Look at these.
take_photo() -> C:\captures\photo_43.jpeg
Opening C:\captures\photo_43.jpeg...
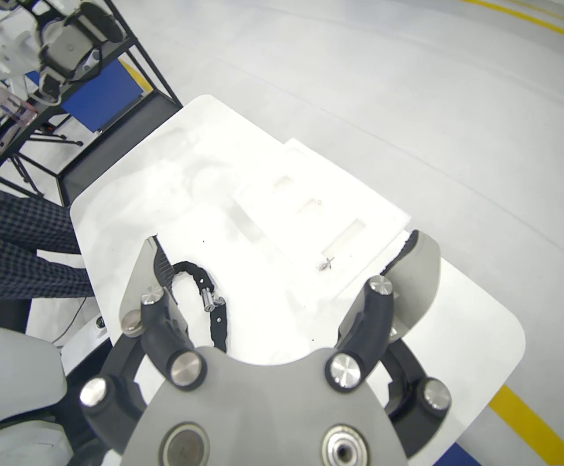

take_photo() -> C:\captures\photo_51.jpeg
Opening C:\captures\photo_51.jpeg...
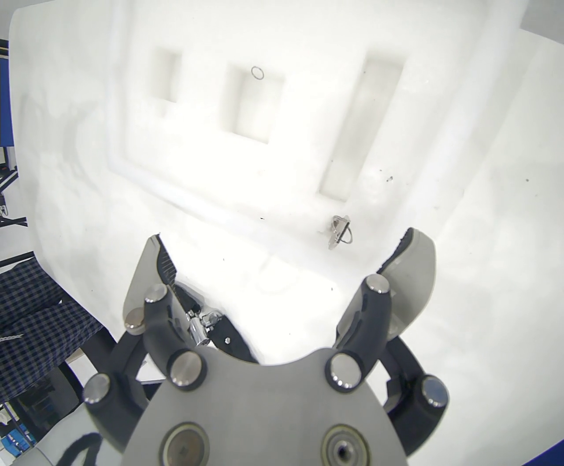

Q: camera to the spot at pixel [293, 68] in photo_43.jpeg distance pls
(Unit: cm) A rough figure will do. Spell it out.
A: One hundred seventy centimetres
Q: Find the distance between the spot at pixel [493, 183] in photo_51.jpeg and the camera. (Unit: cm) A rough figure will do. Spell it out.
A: Fourteen centimetres
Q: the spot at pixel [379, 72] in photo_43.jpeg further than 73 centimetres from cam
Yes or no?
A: Yes
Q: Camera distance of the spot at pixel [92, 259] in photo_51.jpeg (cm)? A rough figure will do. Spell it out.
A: Forty centimetres
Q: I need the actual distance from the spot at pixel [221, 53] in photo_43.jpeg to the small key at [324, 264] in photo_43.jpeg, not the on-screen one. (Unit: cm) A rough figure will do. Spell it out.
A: Two hundred fifty-eight centimetres
